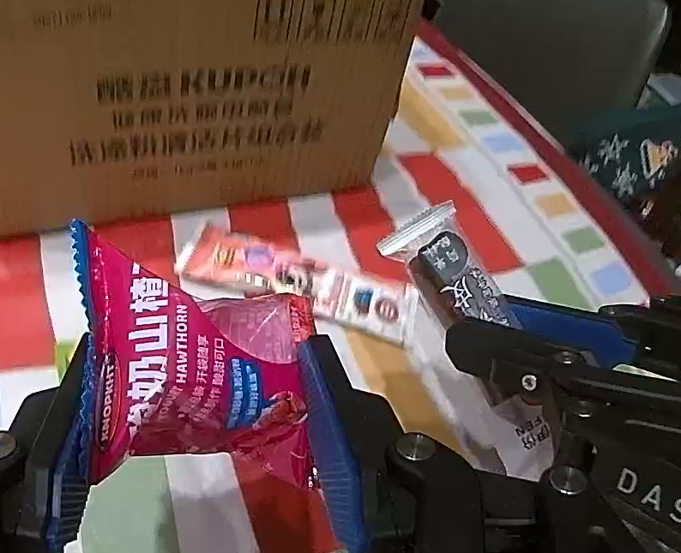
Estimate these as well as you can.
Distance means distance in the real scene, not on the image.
1. What's the distance between point (129, 489) and point (449, 280)?
148 millimeters
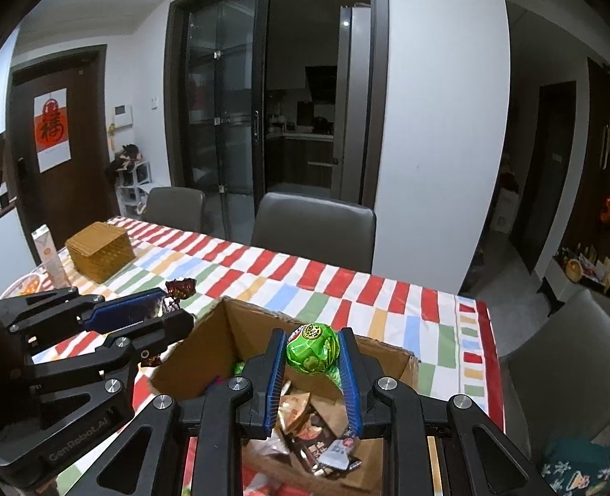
2. What's the distance between point (414, 370) and point (344, 470)?
148 millimeters
